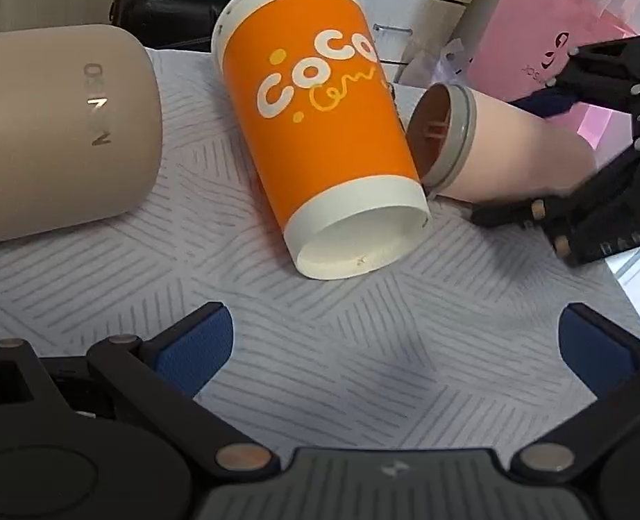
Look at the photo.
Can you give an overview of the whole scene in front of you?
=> Your open gripper with dark blue pads faces a surface covered by a pale cloth with a striped geometric pattern. An orange cup lies between a beige container on the left and a pinkish one on the right. Another black gripper reaches in from the right, near a pink bag in the background.
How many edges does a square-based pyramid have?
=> Eight edges
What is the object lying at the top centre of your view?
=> An orange and white paper cup
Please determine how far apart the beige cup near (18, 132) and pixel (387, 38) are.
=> Close to 1.085 metres.
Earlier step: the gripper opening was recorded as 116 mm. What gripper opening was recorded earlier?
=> 116 mm
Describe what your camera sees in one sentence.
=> An orange paper cup and two beige or pinkish containers lie on a patterned pale cloth, with black gripper parts in view.
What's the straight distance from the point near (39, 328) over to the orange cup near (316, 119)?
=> Estimated: 0.136 metres.
